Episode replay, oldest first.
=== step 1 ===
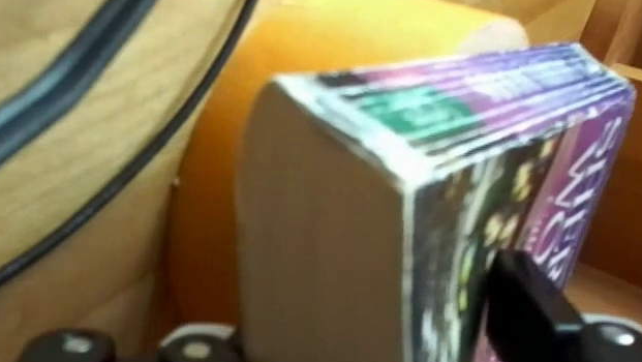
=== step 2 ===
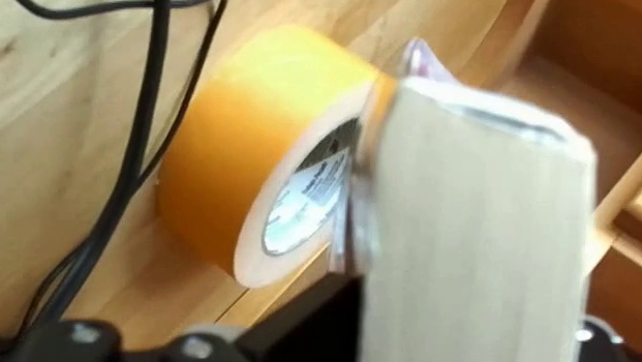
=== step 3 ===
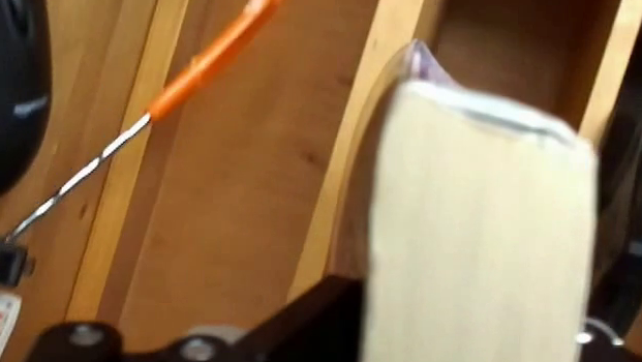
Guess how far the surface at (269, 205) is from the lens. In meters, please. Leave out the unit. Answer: 0.464
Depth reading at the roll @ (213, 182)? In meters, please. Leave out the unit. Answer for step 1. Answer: 0.174
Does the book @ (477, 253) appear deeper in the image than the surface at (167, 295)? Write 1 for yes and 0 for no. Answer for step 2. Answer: 0
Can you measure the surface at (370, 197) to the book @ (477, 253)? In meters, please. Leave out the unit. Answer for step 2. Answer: 0.021
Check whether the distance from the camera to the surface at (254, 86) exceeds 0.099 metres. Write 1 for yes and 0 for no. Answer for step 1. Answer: 1
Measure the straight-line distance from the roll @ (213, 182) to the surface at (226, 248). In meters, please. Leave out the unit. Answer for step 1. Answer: 0.016
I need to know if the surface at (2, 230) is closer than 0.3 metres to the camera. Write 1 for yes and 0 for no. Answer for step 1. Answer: 1
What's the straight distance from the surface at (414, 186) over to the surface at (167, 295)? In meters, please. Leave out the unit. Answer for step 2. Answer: 0.296
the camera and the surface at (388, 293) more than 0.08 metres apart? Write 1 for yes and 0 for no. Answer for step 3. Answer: 1
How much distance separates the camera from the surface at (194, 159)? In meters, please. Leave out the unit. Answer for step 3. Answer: 0.469
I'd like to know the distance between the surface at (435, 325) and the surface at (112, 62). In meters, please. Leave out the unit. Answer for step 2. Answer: 0.170
